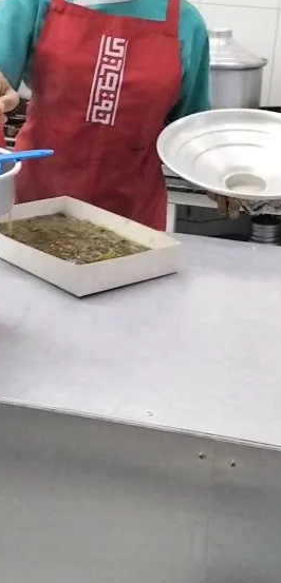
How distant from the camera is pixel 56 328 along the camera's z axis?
2.68 ft

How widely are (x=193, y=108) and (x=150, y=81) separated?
107 mm

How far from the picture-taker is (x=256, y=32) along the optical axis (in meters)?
1.93

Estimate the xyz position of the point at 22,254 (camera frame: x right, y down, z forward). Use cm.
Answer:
(-14, -4, 94)

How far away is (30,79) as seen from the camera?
1.27 meters

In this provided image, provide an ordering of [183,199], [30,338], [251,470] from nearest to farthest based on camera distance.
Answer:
[251,470] < [30,338] < [183,199]

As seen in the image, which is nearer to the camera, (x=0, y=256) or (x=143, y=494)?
(x=143, y=494)

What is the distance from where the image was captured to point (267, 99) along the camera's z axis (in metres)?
1.98

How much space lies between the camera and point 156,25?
1236 millimetres

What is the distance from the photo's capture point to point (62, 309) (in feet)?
2.82

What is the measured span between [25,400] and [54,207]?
0.45m

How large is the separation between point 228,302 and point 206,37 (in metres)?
0.55

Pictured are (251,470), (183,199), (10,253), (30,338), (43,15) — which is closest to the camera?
(251,470)

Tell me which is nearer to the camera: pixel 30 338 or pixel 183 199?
pixel 30 338

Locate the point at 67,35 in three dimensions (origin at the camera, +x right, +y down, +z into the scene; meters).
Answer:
(-0.11, -0.38, 1.21)

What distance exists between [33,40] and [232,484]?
0.81 metres

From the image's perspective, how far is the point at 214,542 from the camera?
0.68 m

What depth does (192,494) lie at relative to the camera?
2.19 feet

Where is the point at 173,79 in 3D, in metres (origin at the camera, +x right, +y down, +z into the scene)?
(0.05, -0.33, 1.24)

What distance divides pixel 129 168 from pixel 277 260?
1.13 feet

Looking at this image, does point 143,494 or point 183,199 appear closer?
point 143,494

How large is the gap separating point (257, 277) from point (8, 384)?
397 millimetres

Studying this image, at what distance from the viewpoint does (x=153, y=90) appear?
1.24 meters
